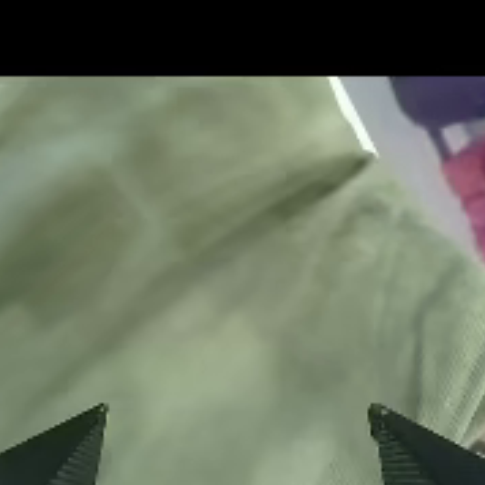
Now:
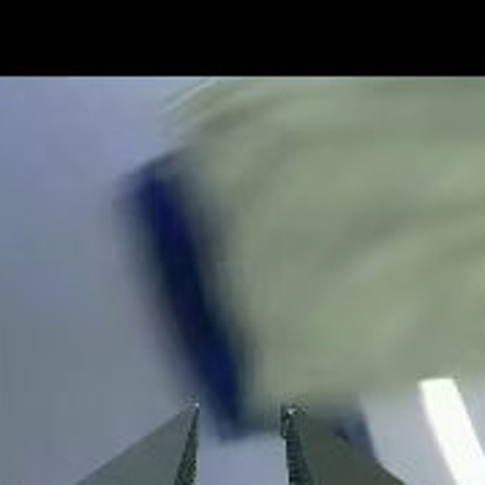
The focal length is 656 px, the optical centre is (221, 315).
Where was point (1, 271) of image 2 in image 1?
out of view
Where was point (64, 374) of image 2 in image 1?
out of view
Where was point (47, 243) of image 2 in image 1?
out of view
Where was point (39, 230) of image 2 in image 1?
out of view
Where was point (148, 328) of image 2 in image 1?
out of view
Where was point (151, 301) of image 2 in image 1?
out of view
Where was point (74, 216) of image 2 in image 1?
out of view
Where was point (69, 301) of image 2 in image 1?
out of view
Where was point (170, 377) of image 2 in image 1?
out of view
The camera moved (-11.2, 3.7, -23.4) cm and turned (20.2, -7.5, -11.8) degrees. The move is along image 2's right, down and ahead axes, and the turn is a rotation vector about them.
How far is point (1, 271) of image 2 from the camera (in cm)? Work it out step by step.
Match in image 1: out of view, so can't triangulate
Depth ≈ 44.0 cm
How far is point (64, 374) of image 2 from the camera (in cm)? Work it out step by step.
Match in image 1: out of view, so can't triangulate
Depth ≈ 43.7 cm
